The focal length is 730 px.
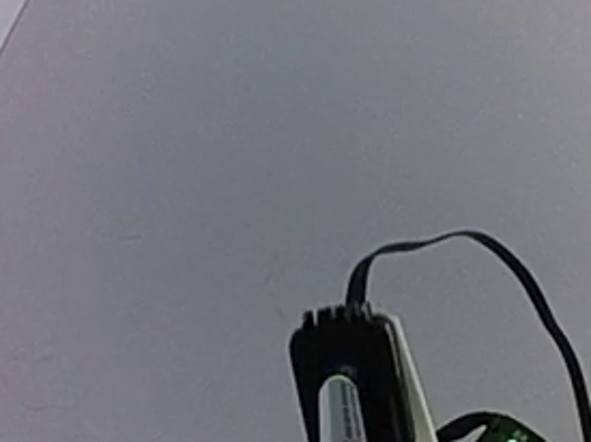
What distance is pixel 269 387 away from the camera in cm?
72.8

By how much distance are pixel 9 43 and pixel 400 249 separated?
0.498 meters

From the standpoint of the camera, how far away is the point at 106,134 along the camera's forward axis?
30.05 inches

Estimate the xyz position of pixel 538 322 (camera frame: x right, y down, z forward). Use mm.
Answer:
(237, 101, 686)

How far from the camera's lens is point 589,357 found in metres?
0.678

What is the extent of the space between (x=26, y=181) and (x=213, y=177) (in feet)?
0.719

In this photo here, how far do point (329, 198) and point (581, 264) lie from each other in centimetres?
25.8

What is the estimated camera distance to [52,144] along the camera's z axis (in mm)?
774

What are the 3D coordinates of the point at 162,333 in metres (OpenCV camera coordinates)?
(-0.139, 0.116, 0.748)

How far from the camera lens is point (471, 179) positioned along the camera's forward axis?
27.58 inches

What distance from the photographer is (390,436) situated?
0.231 meters

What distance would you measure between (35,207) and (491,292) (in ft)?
1.615

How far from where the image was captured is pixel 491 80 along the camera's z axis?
0.699 meters

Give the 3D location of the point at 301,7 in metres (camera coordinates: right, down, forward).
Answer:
(0.004, -0.219, 0.731)

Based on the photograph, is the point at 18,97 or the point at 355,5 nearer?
the point at 355,5

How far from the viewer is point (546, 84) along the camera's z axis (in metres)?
0.690

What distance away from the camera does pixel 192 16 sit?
2.461 ft

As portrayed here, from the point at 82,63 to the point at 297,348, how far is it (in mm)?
618

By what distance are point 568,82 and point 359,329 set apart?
54.3 cm

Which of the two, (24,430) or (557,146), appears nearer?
(557,146)

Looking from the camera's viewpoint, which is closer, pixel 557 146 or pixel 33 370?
pixel 557 146
